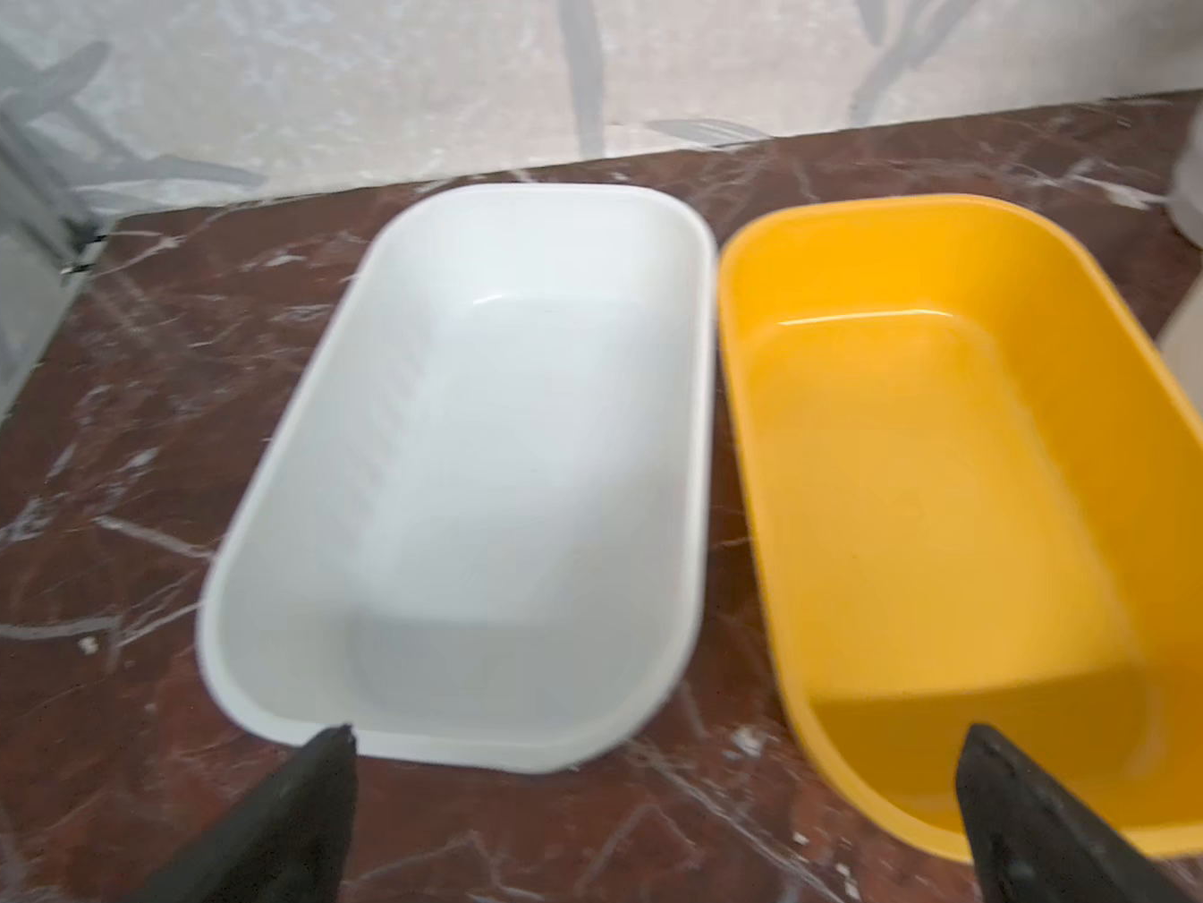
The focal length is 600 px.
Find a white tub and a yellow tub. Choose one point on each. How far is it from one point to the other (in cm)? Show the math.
White tub: pixel (453, 584), depth ≈ 26.1 cm
Yellow tub: pixel (1020, 554), depth ≈ 25.5 cm
Gap in the image plane ≈ 24.2 cm
Depth gap = 26.1 - 25.5 = 0.6 cm
Total distance = √(gap in the image plane² + depth gap²) = √(24.2² + 0.6²) = 24.2 cm
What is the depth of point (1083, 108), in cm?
43.5
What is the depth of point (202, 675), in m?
0.249
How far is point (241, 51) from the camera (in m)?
0.384
